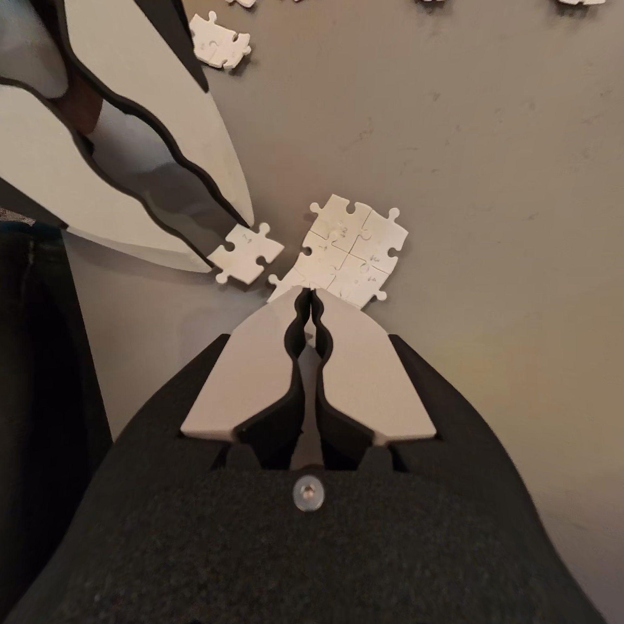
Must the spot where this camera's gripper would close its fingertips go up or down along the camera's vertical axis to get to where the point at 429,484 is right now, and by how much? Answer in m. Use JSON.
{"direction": "down", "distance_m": 0.044}

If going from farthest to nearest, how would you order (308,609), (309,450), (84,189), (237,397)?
(309,450), (84,189), (237,397), (308,609)

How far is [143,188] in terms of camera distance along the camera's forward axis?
0.615 feet

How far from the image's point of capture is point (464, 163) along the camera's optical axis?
0.537ft

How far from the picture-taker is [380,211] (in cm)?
16.6

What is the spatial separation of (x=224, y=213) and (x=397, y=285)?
0.12m

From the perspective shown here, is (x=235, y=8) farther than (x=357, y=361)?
Yes

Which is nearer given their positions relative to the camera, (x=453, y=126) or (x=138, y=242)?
(x=138, y=242)

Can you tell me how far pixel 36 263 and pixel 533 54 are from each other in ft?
1.27

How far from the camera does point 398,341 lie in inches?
3.63

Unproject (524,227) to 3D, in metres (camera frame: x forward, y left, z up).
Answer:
(0.154, -0.125, 0.050)

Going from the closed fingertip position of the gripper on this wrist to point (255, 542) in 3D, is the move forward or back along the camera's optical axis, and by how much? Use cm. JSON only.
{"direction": "back", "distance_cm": 10.0}

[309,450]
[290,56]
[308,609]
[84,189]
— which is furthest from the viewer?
[290,56]

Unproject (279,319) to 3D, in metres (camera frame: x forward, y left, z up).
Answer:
(0.101, 0.013, -0.003)

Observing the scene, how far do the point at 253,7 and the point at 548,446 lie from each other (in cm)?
35.0

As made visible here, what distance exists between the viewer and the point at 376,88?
0.18m

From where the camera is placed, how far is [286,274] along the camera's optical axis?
6.37 inches

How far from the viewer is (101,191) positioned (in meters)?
0.10

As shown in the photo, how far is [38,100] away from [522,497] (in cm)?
16.6

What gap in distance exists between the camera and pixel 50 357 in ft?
0.56

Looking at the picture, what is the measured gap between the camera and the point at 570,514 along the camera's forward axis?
0.432 feet

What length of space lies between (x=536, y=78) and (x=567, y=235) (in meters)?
0.10

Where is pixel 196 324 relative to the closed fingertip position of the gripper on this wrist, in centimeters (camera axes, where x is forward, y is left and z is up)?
(2.6, 7.4, -1.9)

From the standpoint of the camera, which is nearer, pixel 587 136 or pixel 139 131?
pixel 587 136

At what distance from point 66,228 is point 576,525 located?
0.26m

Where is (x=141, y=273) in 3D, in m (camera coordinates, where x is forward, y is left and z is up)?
(0.178, 0.116, 0.026)

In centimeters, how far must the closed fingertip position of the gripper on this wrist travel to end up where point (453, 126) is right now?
14.4
